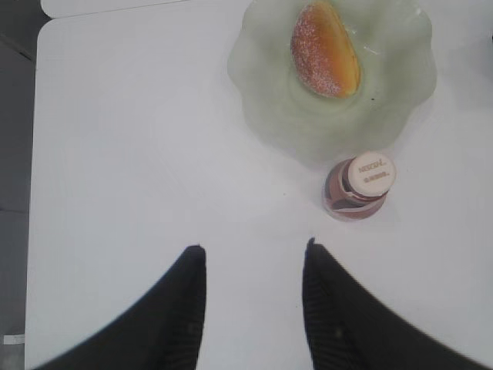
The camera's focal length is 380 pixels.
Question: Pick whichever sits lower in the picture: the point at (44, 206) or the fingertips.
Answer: the fingertips

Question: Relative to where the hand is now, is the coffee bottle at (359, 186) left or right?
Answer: right

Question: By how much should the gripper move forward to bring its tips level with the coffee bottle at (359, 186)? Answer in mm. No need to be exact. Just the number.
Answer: 151

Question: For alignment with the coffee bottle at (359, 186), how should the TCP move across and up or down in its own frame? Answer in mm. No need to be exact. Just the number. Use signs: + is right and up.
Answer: 78, -35

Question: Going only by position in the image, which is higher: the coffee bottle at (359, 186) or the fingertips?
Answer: the coffee bottle at (359, 186)

